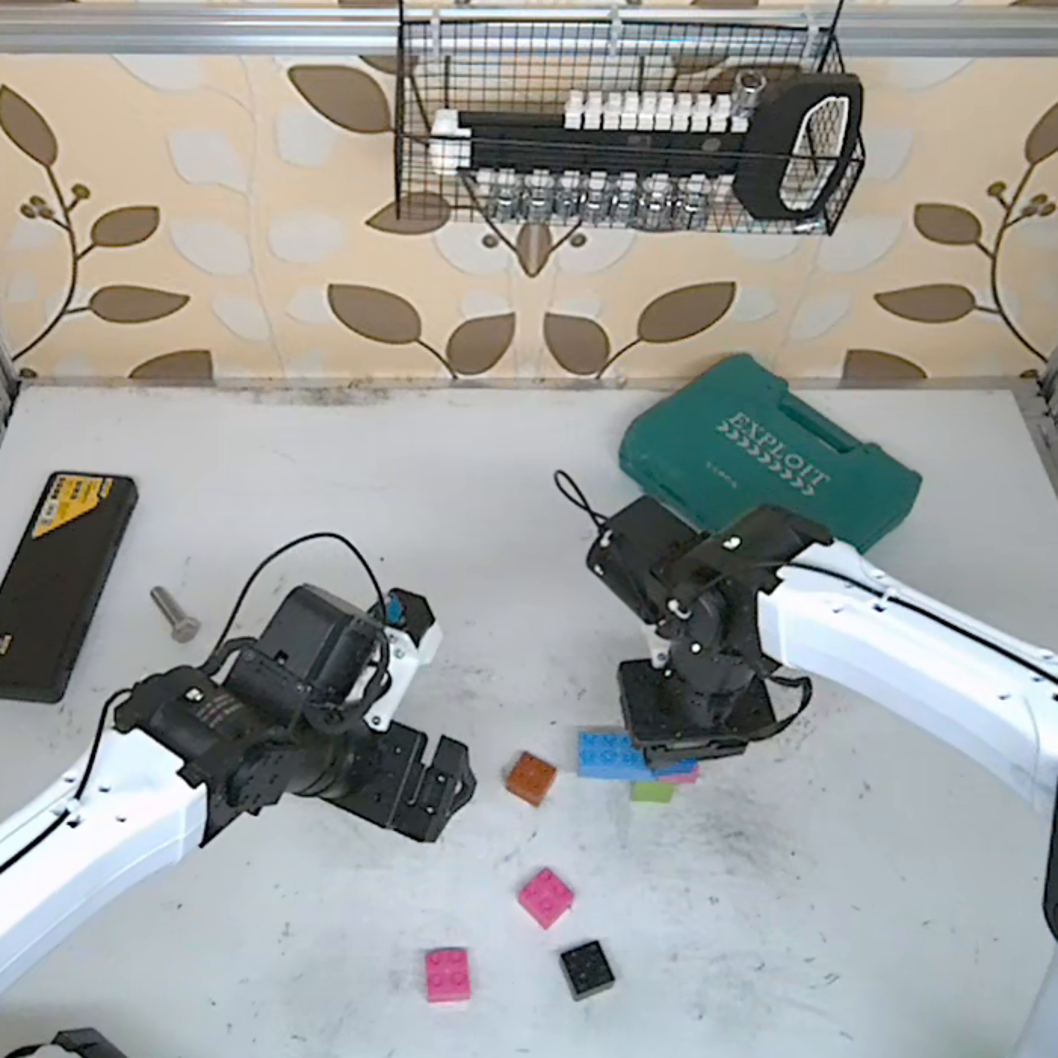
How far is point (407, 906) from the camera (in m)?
0.878
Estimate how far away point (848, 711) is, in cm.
98.1
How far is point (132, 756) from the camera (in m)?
0.551
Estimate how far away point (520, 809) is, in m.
0.922
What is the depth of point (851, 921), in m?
0.869
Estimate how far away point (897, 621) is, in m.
0.565
